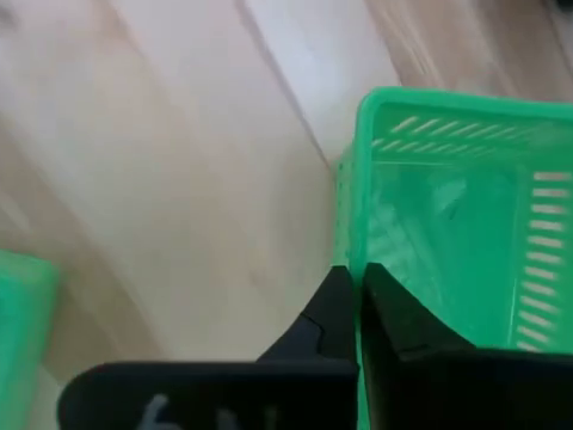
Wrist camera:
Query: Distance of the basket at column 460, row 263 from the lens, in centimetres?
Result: 17.3 cm
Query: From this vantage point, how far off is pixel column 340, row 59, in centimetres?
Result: 15.7 cm
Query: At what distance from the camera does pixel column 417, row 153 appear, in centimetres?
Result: 15.3 cm
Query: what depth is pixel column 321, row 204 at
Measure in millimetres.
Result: 163 mm
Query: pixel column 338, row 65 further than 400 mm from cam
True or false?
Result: False
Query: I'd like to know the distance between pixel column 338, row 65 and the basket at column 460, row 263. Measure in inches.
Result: 4.1 in
